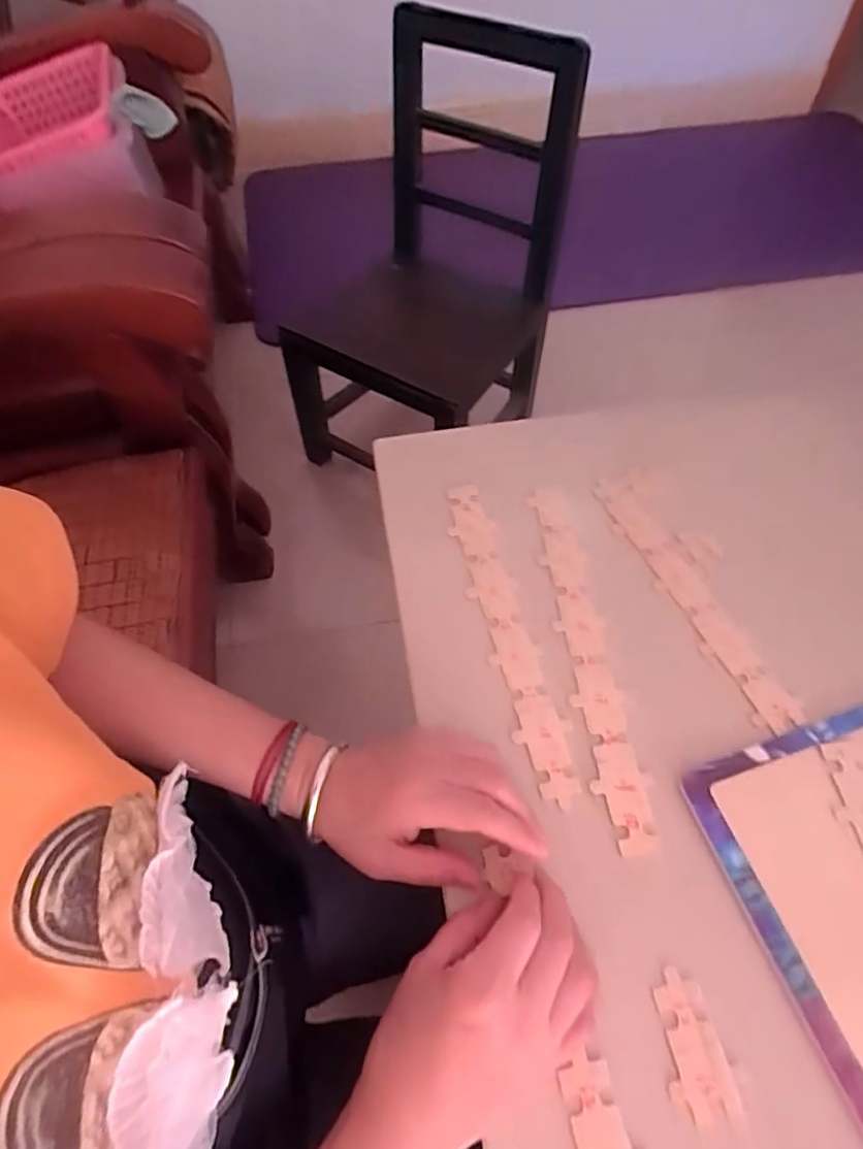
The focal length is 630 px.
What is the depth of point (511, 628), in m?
0.44
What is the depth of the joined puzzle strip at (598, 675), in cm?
42.9
